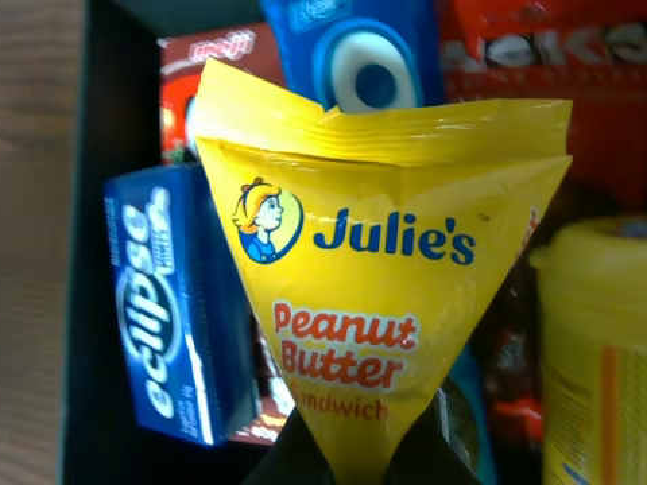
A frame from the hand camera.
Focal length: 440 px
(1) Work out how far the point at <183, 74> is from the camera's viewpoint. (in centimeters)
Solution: 14.9 centimeters from the camera.
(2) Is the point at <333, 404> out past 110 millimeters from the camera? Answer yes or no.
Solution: No
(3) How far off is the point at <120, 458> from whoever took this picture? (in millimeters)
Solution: Its depth is about 144 millimeters.
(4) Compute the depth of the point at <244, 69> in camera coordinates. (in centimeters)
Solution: Approximately 13.9 centimeters.
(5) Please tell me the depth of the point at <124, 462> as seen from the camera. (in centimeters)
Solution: 14.5 centimeters from the camera.
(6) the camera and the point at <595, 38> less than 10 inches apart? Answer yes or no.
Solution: Yes
